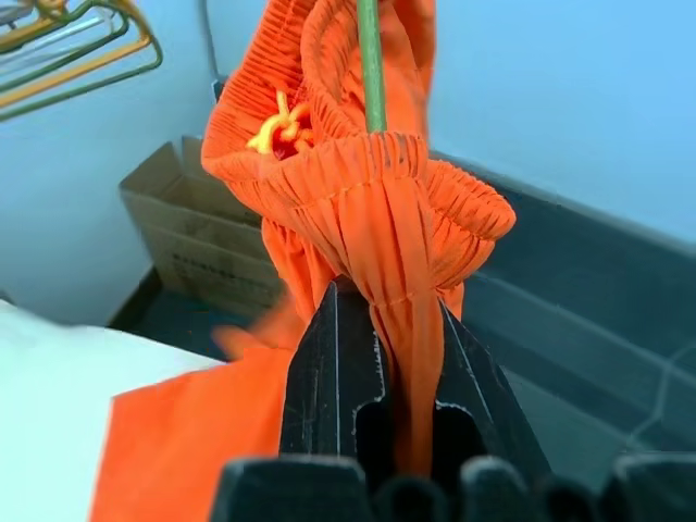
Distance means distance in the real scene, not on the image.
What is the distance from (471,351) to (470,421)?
0.011 meters

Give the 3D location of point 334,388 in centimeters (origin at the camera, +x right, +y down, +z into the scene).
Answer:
(-0.1, 1.8, 6.0)

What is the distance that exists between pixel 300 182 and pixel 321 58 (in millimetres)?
61

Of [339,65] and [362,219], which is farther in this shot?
[339,65]

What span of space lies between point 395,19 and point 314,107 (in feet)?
0.140

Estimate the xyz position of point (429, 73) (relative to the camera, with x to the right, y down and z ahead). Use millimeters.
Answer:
(29, -62, 144)

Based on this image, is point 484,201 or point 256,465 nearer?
point 256,465

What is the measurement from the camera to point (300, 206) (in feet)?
0.253

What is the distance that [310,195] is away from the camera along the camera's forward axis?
75 millimetres

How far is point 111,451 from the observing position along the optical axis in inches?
11.00

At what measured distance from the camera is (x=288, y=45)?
0.451 feet

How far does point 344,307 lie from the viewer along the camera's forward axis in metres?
0.070

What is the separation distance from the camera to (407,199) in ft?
0.220

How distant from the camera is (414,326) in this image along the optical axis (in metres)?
0.065

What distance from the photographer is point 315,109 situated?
0.115 meters

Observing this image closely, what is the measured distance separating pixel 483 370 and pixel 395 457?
18 mm

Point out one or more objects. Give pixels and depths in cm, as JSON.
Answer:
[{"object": "shorts", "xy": [359, 207], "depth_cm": 6.8}]

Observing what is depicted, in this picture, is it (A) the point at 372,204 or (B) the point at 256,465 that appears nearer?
(B) the point at 256,465
